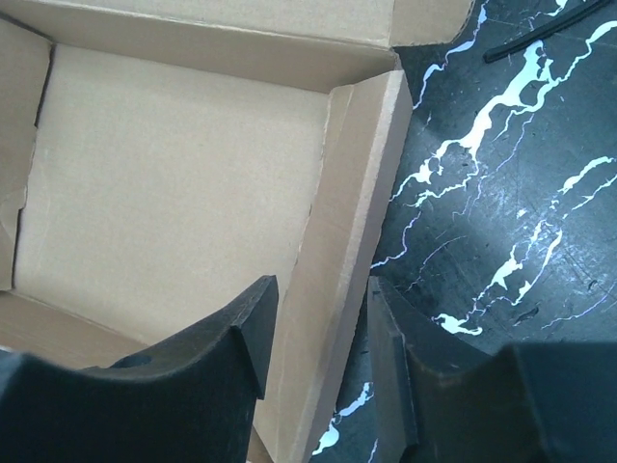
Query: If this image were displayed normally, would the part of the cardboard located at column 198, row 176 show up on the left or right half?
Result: left
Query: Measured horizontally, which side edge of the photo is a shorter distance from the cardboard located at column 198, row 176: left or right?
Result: left
